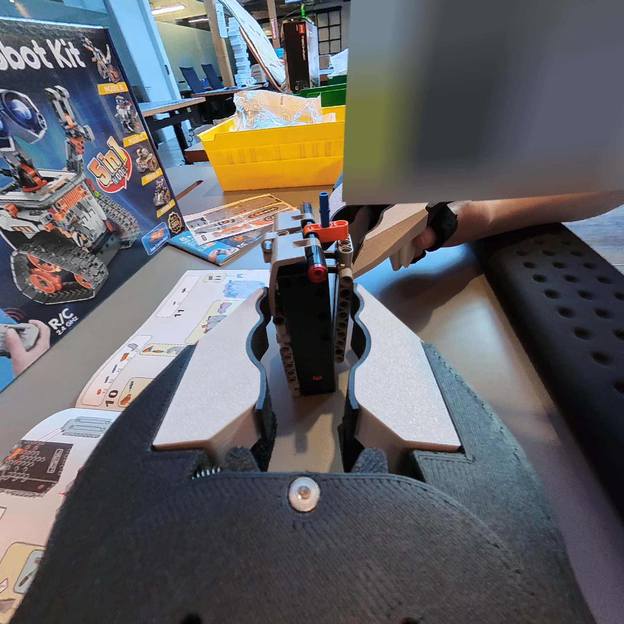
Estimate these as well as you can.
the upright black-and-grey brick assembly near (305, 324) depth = 14.1 centimeters
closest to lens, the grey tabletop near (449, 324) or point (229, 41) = the grey tabletop near (449, 324)
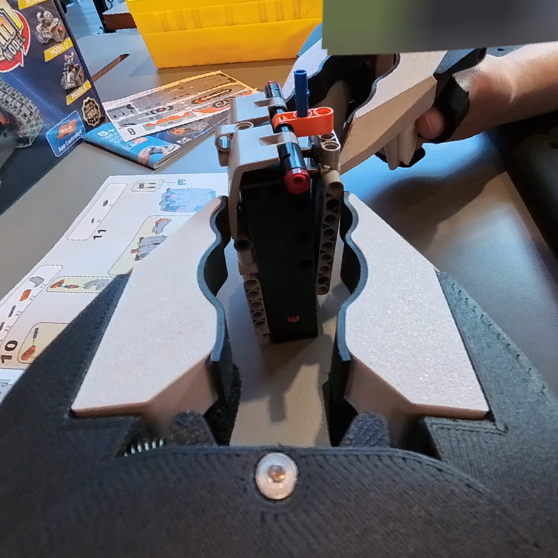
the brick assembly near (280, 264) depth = 14.6 centimeters
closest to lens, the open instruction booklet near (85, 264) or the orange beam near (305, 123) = the orange beam
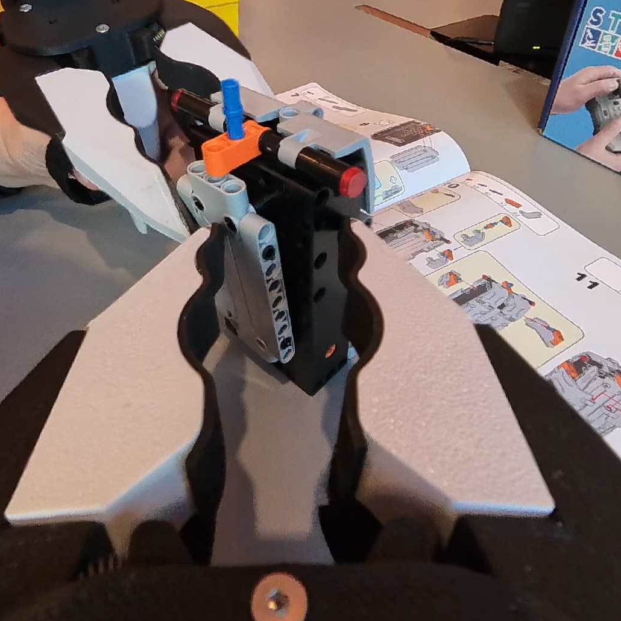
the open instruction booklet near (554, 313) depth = 24.1 centimeters
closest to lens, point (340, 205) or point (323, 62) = point (340, 205)
